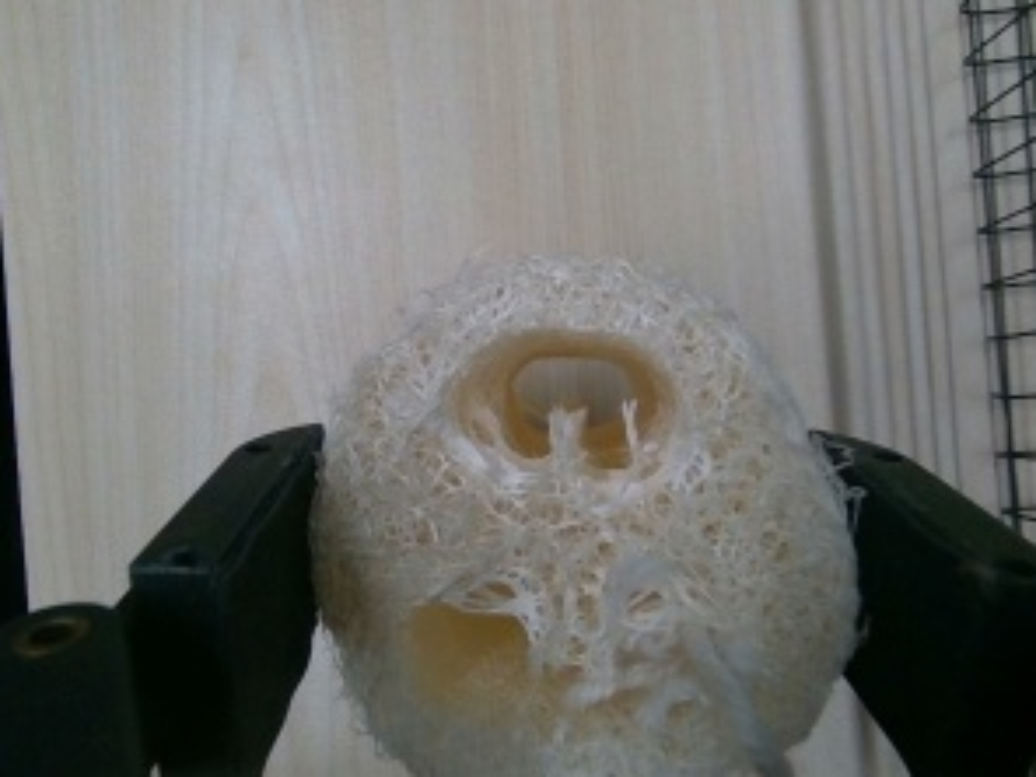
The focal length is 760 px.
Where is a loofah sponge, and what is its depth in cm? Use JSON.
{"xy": [586, 572], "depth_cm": 7.8}
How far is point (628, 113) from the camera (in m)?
0.187
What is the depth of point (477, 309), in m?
0.085
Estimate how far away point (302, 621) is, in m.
0.087
